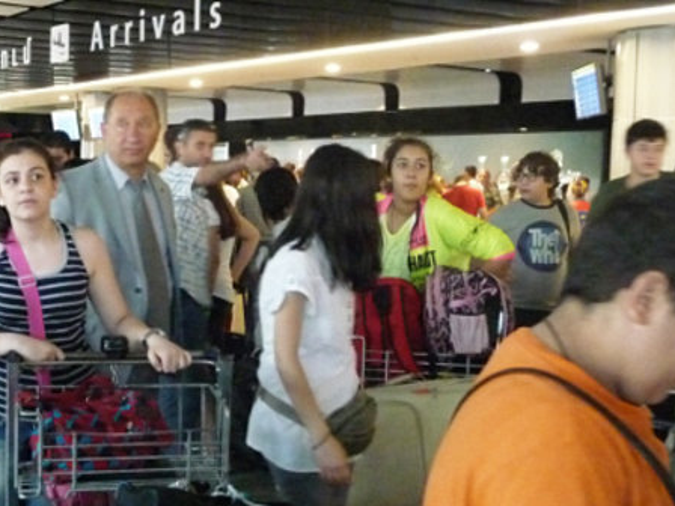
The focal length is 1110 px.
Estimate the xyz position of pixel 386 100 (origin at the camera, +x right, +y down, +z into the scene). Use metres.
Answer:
(0.80, -2.50, 18.18)

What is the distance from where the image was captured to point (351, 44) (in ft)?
30.6

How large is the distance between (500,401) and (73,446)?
1.37 meters

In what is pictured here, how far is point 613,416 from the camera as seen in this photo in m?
1.25

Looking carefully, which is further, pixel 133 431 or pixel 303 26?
pixel 303 26

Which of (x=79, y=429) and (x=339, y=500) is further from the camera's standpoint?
(x=339, y=500)

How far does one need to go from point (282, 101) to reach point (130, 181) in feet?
55.5

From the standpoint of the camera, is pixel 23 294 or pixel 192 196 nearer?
pixel 23 294

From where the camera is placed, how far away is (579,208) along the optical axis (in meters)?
11.0

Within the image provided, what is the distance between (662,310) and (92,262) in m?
1.98

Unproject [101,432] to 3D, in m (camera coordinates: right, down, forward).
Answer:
(-0.53, 0.40, 2.47)

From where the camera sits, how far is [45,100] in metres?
20.5

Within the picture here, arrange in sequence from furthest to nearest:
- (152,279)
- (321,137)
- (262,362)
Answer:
(321,137) → (152,279) → (262,362)

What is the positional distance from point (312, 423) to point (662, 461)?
5.15 ft

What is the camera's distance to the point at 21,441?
2567 millimetres

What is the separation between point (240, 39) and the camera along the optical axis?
10463mm

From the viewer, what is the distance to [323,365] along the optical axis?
9.45 feet

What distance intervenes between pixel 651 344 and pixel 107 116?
282 cm

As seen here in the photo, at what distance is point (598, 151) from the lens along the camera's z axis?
14.0 metres

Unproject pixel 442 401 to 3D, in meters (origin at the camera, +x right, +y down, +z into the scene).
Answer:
(0.39, 0.55, 4.11)

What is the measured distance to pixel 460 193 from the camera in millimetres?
8999

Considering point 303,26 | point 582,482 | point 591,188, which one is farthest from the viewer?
point 591,188

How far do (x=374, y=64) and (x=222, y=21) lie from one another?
3.58 m
